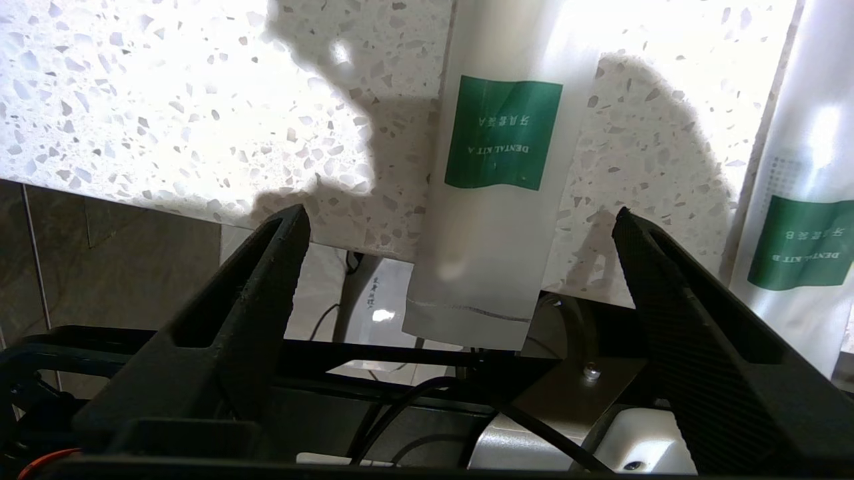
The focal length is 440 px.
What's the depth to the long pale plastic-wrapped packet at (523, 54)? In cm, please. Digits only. 11.3
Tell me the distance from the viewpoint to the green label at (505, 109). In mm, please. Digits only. 112
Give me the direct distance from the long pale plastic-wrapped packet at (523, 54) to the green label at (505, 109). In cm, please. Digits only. 1.5
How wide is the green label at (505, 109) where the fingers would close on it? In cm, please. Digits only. 2.7
